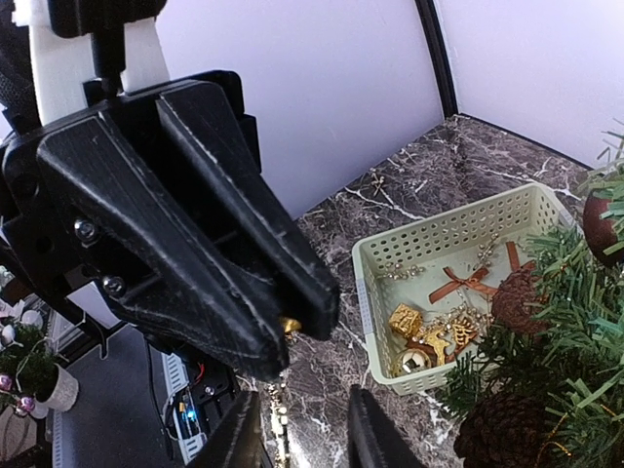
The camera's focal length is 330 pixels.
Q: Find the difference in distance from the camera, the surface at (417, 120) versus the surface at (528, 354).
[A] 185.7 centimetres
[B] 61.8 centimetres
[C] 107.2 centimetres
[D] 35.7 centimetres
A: [B]
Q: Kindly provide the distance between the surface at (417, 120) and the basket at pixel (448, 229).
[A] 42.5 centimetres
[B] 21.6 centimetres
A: [A]
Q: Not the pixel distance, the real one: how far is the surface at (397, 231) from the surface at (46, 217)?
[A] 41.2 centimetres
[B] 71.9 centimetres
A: [A]
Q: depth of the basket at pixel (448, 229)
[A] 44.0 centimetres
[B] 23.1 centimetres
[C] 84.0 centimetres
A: [A]
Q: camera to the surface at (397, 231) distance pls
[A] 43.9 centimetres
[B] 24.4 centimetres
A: [A]
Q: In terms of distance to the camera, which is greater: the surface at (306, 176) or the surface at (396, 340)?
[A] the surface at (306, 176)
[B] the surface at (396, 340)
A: [A]
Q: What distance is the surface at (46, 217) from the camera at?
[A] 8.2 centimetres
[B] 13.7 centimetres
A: [A]
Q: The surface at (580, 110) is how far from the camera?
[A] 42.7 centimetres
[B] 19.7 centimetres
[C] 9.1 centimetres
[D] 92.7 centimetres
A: [A]
